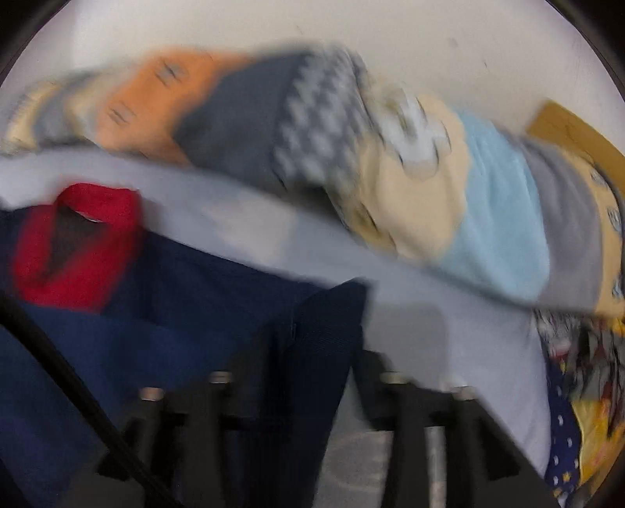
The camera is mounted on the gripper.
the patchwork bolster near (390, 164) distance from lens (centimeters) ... 19.7
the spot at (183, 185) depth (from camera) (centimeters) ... 22.9
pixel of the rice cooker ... Can't see any rice cooker
